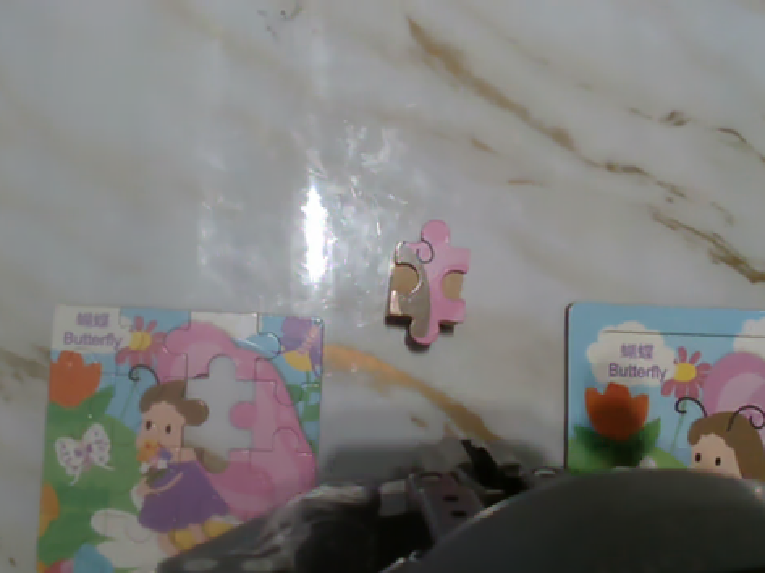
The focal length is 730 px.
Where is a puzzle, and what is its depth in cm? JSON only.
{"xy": [183, 413], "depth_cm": 32.4}
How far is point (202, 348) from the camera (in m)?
0.33
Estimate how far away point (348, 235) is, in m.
0.33
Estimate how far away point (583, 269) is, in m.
0.33
